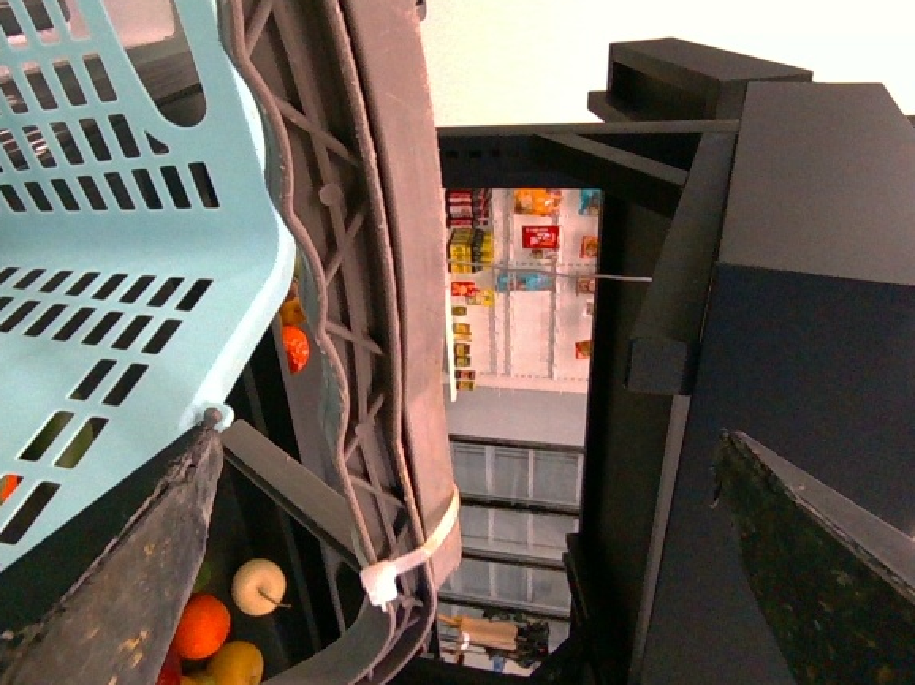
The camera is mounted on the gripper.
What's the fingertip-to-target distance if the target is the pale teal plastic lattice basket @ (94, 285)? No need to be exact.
26 centimeters
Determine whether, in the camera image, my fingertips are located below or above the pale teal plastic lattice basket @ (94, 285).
below
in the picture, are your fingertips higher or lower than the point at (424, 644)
higher
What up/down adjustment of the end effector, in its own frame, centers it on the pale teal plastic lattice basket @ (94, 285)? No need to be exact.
down by 7 centimeters
